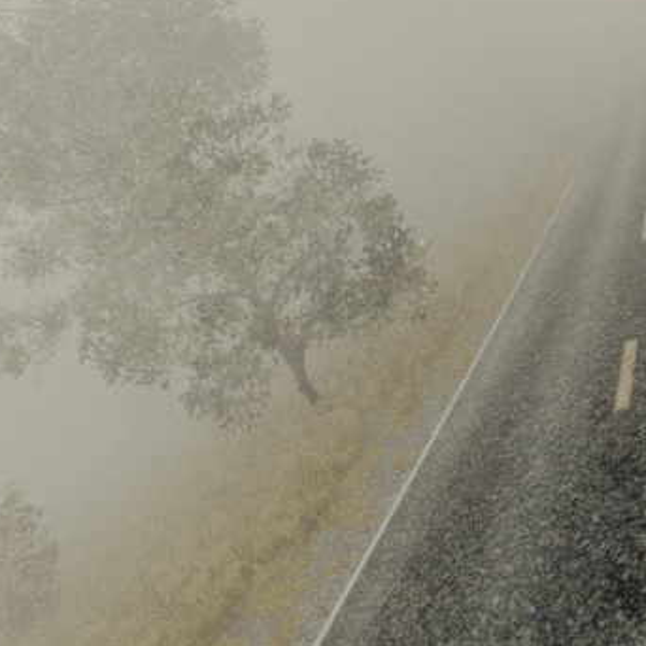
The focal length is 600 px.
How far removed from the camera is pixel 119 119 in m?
14.6

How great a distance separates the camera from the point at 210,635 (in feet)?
32.2

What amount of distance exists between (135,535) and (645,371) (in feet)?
53.7

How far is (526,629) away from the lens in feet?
17.1

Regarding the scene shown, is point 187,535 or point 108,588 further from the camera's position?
point 108,588

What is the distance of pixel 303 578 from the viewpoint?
964 centimetres

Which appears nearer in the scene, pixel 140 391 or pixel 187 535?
pixel 187 535

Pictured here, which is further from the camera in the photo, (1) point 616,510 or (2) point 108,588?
(2) point 108,588

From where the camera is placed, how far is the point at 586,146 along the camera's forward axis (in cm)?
2968

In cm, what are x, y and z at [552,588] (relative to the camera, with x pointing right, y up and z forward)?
(192, -217, 537)

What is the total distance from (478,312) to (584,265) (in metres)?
3.97

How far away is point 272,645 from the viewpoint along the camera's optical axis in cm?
832

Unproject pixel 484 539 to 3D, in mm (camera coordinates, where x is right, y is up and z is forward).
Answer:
(1698, -2215, 6685)

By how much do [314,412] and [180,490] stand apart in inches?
237

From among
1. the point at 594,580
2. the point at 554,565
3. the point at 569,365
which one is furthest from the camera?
the point at 569,365

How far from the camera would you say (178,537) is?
16.2 meters

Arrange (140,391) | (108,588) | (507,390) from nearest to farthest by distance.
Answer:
(507,390), (108,588), (140,391)

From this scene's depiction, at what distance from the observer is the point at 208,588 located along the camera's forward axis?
11.4m

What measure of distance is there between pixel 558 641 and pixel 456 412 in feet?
19.1

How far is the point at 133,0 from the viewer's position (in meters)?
14.0

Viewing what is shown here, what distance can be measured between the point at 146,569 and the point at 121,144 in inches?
413

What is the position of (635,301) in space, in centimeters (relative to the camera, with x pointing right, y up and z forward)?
(474, 37, 913)
